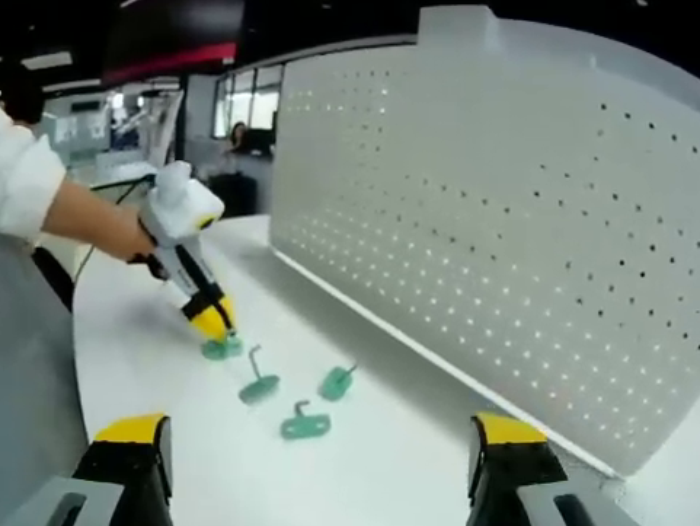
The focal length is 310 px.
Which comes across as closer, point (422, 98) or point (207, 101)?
point (422, 98)

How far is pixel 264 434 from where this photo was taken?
232mm

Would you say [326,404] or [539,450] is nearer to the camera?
[539,450]

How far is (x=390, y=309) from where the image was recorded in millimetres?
408

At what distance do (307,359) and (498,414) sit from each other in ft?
0.763

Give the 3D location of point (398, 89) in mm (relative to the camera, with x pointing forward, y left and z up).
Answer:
(332, -63, 211)

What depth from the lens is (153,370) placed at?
264 mm

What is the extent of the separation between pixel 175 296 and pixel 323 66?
418mm

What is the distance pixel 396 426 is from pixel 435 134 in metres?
0.307

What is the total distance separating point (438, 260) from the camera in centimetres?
34.4

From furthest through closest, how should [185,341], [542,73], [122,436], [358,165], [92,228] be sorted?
[358,165] > [185,341] > [92,228] > [542,73] > [122,436]

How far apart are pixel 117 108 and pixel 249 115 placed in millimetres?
2423

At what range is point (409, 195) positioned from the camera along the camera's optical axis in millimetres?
356

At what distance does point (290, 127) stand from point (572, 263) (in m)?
0.465

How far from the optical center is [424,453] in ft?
0.781

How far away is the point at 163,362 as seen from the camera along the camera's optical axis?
0.280m

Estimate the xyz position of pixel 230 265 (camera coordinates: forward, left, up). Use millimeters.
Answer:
(521, 212, -4)

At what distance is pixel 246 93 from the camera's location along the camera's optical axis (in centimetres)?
443.1

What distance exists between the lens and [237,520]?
0.495 feet

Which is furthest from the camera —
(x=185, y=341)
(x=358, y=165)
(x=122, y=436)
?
(x=358, y=165)

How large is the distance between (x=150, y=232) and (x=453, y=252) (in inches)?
12.86

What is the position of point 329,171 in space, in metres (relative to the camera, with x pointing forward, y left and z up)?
(0.446, 0.029, 0.137)

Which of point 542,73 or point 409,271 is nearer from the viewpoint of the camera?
point 542,73
